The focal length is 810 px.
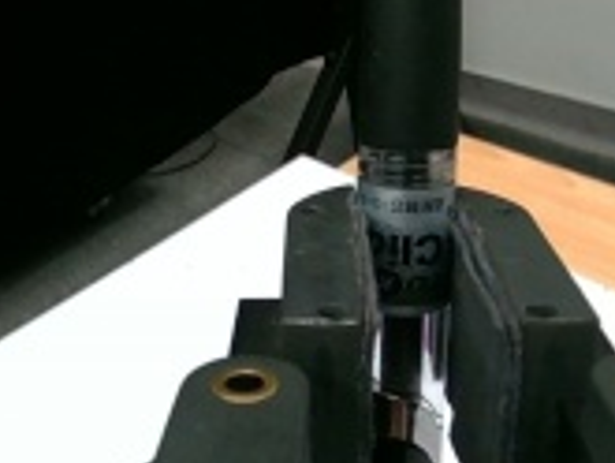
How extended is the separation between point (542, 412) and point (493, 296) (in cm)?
1.3

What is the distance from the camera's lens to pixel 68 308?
409mm

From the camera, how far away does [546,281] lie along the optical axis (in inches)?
3.29

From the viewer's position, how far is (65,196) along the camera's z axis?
1.38 metres

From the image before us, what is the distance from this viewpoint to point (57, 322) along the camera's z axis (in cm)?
40.1

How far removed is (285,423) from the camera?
0.07 metres

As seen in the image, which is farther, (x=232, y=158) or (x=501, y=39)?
(x=232, y=158)

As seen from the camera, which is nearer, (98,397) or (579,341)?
(579,341)

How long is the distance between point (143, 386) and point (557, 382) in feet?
0.98

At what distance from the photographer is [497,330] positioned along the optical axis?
0.262ft

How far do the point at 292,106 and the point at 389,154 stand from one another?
1.84 meters

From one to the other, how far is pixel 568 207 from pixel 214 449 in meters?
0.40

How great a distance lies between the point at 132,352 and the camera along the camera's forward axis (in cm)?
37.4

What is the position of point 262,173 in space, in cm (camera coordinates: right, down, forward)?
(-9.1, -12.1, 169.1)

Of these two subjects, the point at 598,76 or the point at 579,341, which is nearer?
the point at 579,341

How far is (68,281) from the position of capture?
1501 millimetres

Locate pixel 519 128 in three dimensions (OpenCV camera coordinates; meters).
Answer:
(0.450, -0.217, 1.694)
